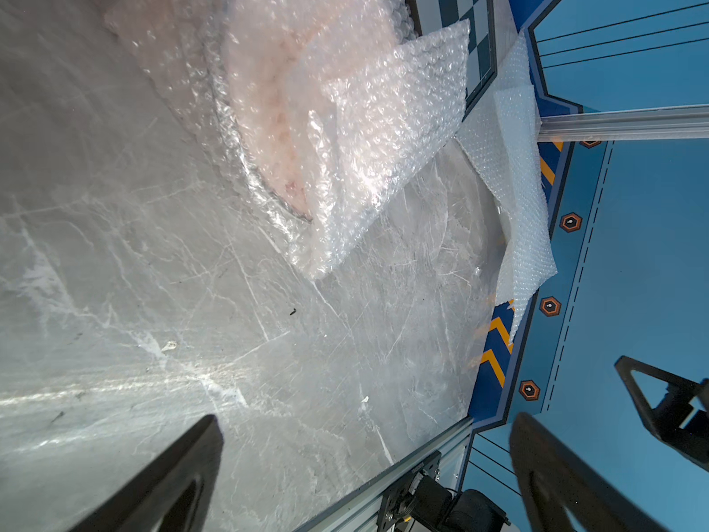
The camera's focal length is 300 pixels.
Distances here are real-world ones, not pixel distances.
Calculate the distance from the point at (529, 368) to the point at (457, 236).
44.5 cm.
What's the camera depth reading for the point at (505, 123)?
48.0 cm.
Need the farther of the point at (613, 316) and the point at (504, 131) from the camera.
The point at (613, 316).
